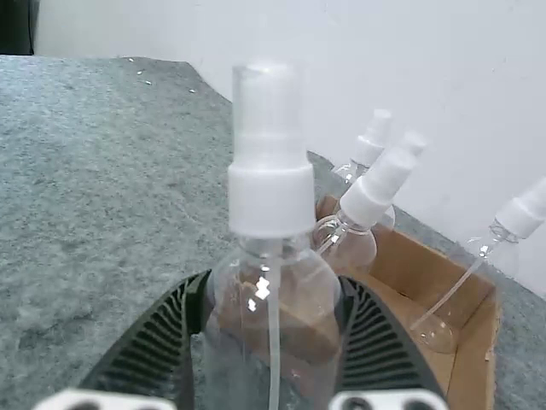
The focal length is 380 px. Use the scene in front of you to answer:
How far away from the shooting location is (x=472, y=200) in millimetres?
391

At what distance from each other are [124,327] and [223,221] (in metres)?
0.120

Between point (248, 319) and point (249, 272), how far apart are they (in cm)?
1.3

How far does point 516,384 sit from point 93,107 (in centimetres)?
46.0

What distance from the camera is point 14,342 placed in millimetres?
199

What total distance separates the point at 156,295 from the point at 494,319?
21.4 cm

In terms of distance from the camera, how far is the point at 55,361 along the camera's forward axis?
7.77 inches

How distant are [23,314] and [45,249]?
0.051m

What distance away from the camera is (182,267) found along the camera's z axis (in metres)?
0.265

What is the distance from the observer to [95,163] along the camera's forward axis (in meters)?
0.342

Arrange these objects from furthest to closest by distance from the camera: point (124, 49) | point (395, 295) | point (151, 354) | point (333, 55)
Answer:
1. point (124, 49)
2. point (333, 55)
3. point (395, 295)
4. point (151, 354)

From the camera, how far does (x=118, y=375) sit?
84 millimetres

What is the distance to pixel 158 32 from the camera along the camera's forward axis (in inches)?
25.06

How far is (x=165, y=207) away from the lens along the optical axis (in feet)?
1.033

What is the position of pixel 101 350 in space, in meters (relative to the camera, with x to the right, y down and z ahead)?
(-0.096, 0.078, 0.207)

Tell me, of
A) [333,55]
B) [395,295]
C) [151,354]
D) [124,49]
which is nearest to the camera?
[151,354]

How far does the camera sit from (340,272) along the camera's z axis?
220mm

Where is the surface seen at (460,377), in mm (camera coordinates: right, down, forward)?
(109, 103, 234)

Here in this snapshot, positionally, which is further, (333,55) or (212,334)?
(333,55)

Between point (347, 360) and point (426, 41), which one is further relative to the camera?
point (426, 41)

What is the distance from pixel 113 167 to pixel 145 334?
278 mm

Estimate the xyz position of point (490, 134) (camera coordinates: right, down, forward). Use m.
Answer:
(0.199, -0.068, 0.367)

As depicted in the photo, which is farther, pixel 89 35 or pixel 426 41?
pixel 89 35
